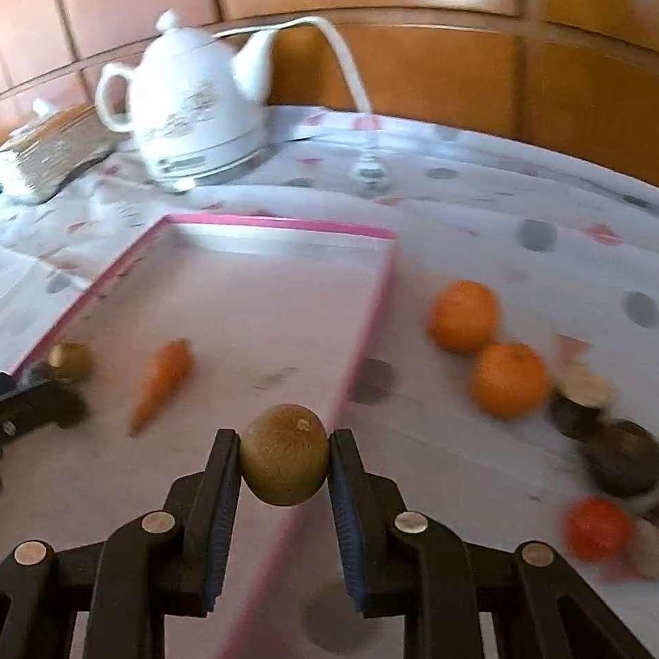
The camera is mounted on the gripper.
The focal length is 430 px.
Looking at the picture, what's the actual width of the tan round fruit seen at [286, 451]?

Around 24 mm.

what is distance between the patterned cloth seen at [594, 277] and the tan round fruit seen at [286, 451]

Around 277 mm.

